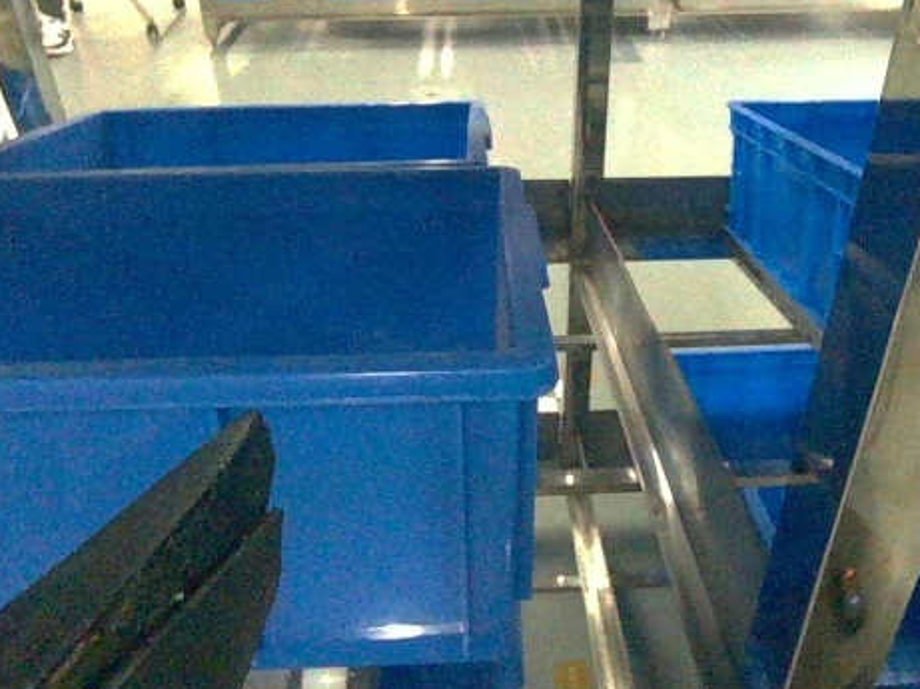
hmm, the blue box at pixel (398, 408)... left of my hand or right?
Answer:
left
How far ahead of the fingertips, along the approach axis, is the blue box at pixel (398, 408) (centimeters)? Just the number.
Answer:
18.2
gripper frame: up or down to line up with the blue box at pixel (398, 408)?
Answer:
down
